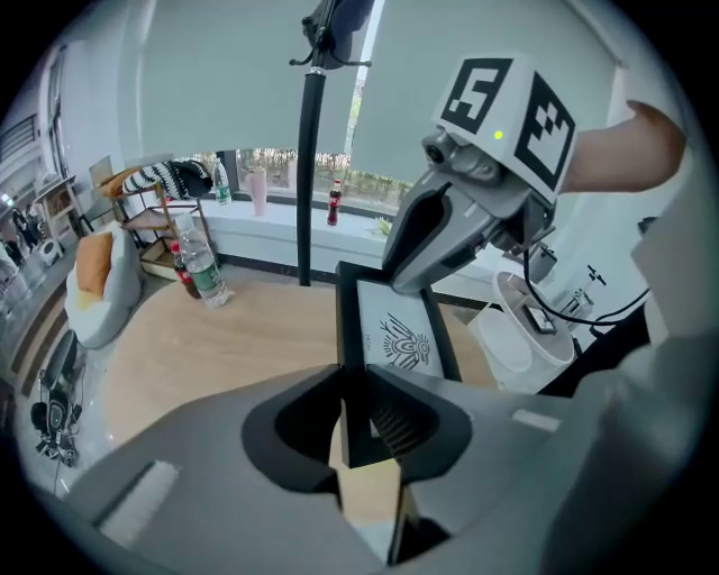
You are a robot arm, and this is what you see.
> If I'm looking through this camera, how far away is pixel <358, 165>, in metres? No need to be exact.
0.83 metres
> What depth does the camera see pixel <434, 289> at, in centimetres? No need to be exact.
116 centimetres
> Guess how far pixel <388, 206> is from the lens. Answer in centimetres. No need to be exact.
116 centimetres
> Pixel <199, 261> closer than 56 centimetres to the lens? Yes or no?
yes
